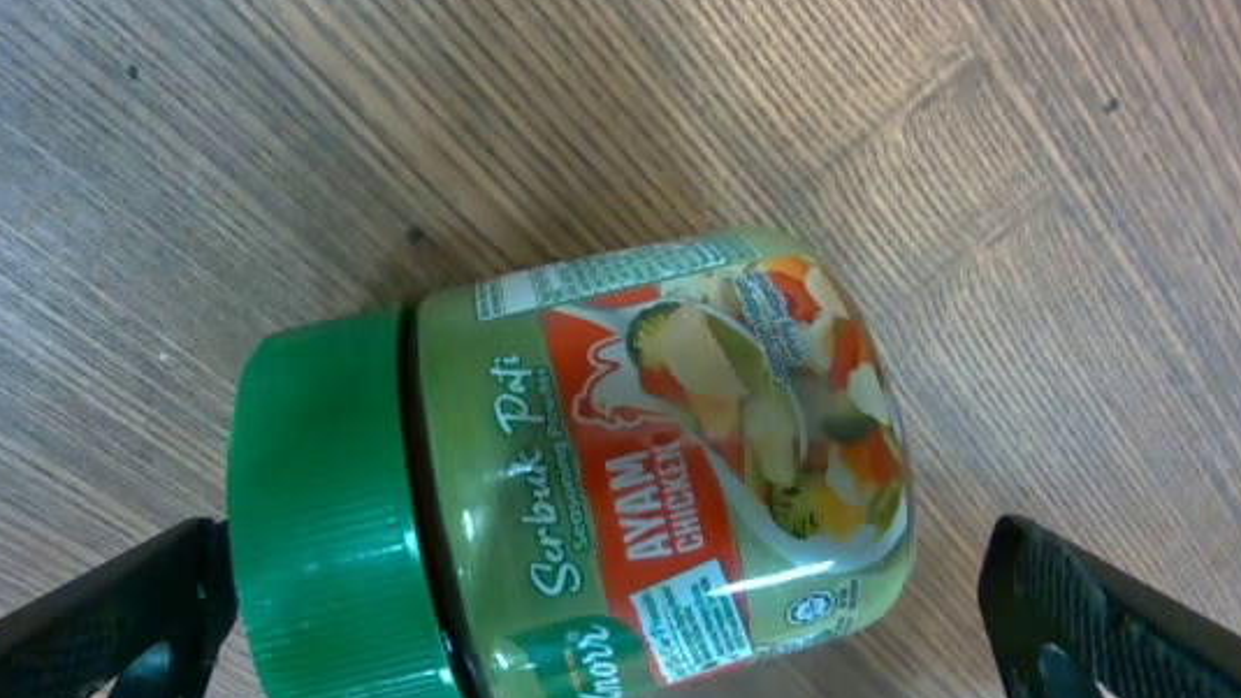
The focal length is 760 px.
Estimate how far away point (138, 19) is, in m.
0.120
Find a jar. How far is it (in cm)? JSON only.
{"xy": [571, 457], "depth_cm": 8.6}
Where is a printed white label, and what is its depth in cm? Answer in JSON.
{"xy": [694, 631], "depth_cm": 8.8}
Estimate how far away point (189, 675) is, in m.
0.086
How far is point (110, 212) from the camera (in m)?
0.129
